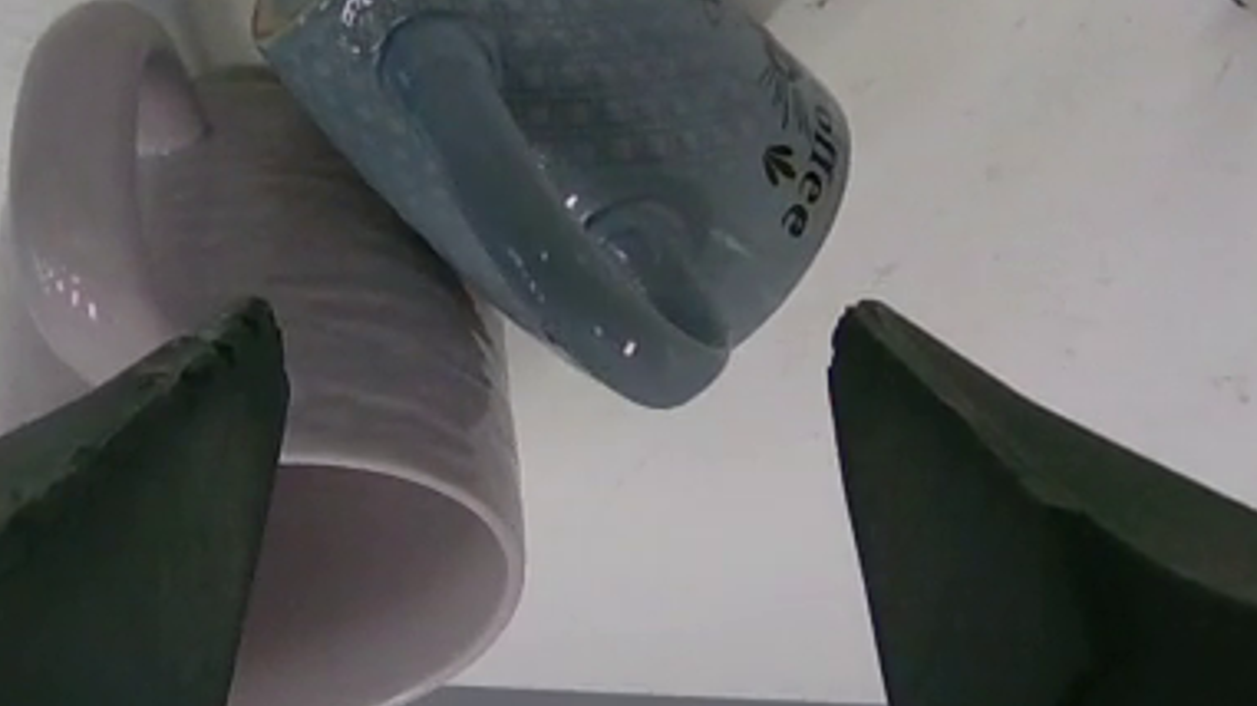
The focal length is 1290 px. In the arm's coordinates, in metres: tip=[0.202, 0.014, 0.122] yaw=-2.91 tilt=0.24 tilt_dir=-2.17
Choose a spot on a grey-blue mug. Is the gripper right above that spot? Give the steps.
Grey-blue mug: at (588, 130)
Where the gripper would land: (509, 109)
Gap right in the picture ≈ 0.012 m
Gap up in the picture ≈ -0.010 m
Picture right, in the arm's axes = (cos(yaw), sin(yaw)) = (cos(-2.91), sin(-2.91)) = (-0.973, -0.230)
Picture up, in the arm's axes = (-sin(yaw), cos(yaw)) = (0.230, -0.973)
Move = gap right * picture right + gap up * picture up = 0.012 * (-0.973, -0.230) + (-0.010) * (0.230, -0.973) = (-0.014, 0.007) m
Target = tip + move = (0.202, 0.014) + (-0.014, 0.007) = (0.188, 0.021) m
Length of the move = sqrt((-0.014)^2 + 0.007^2) = 0.016 m
Lined up (within 0.02 m)? 0.016 < 0.02, so yes
